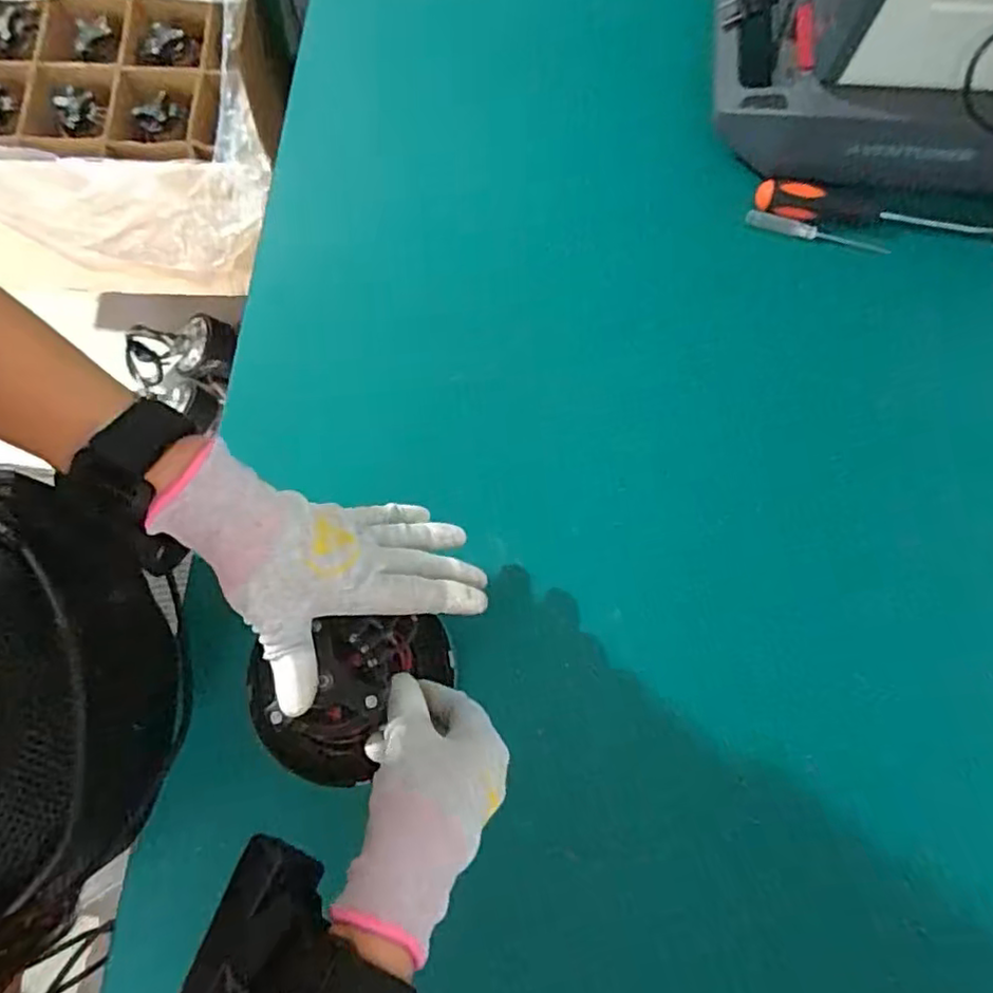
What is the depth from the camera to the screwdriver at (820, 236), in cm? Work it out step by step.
Edges: (745, 217), (889, 254)
Real size across the view ≈ 11.8 cm
Apparent size = √((889 − 745)² + (254 − 217)²) = 149 px
Focal length ≈ 650 px
Depth = focal length × real size ÷ apparent size = 650 × 11.8 ÷ 149 = 51.5 cm
